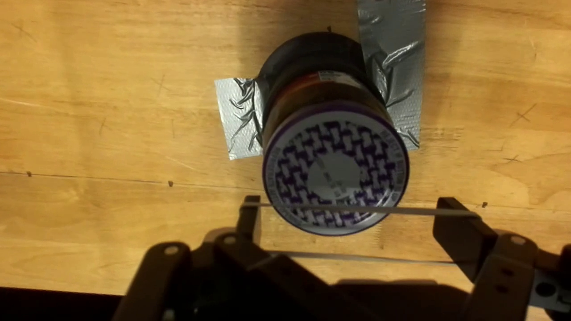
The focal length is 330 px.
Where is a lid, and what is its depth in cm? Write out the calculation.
Location: (336, 156)
Edge pixels: (264, 183), (406, 153)
Size in pixels = sqrt((406 - 264)^2 + (183 - 153)^2) = 145 px
True size: about 6.4 cm
Depth = focal length * true size / size in pixels = 330 * 6.4 / 145 = 14.6 cm
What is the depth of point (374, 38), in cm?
24.1
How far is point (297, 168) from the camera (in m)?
0.15
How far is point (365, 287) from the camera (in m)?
0.10
